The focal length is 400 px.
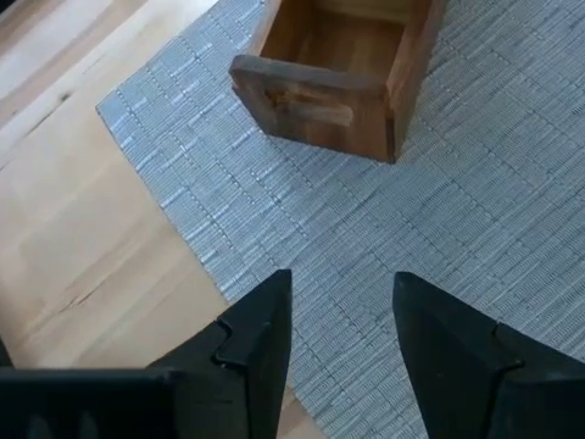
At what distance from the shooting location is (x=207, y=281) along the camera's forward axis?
22.0 centimetres

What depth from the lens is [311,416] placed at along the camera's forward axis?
0.618ft

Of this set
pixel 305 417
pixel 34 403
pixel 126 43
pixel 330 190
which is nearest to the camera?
pixel 34 403

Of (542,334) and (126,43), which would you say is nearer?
(542,334)

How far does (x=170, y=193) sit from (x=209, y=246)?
0.144 feet

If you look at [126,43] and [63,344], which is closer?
[63,344]

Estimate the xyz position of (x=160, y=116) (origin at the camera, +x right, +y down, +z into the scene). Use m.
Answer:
(-0.084, -0.066, 0.258)

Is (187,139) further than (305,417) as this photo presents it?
Yes

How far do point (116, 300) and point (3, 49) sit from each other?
0.227 m

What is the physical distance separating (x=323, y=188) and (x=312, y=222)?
0.020 metres

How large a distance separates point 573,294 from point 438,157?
0.091 metres

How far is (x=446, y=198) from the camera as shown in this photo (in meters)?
0.198

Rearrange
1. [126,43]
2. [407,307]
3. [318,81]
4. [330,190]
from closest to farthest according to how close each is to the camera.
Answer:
[407,307]
[318,81]
[330,190]
[126,43]

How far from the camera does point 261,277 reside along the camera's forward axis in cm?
21.3

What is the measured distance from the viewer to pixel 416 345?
87 millimetres

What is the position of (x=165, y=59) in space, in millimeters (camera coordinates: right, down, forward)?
(-85, -107, 269)

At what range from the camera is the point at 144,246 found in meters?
0.236

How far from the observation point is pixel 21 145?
11.10 inches

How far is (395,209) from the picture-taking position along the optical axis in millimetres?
204

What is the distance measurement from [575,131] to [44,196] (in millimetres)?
315

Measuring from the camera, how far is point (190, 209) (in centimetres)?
23.5

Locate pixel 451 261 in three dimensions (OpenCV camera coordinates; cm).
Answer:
(7.8, 2.1, 19.0)

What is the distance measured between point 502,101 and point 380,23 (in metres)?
0.082
